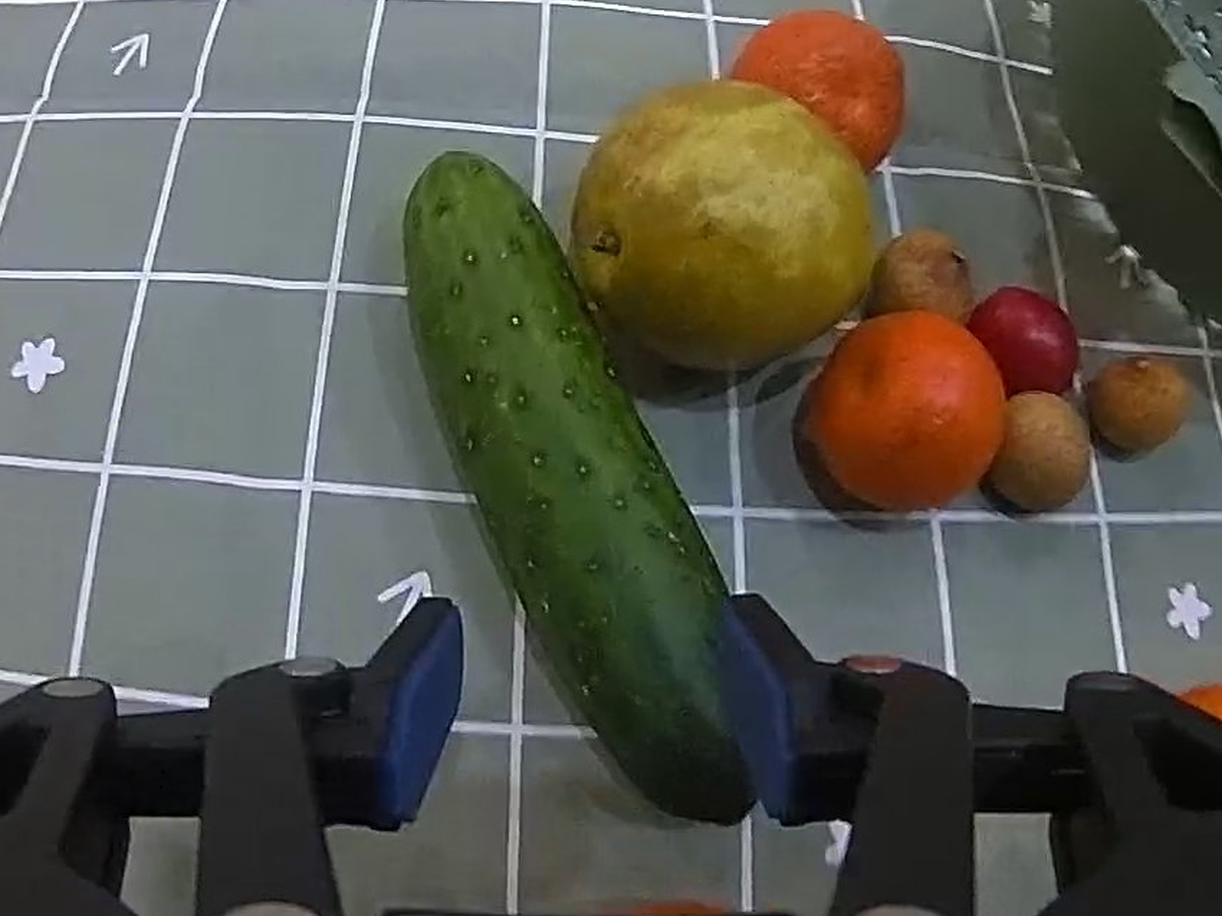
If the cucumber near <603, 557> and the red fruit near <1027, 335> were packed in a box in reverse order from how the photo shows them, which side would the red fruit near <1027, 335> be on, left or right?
left

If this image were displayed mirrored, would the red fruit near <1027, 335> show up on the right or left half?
left

